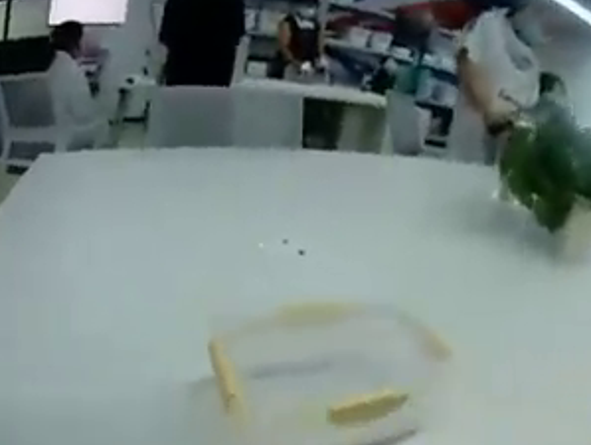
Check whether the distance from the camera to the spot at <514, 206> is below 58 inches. Yes.
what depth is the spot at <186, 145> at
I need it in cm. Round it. 109 centimetres.
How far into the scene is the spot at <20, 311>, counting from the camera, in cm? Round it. 40 centimetres.
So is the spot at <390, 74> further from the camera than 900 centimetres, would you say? No.
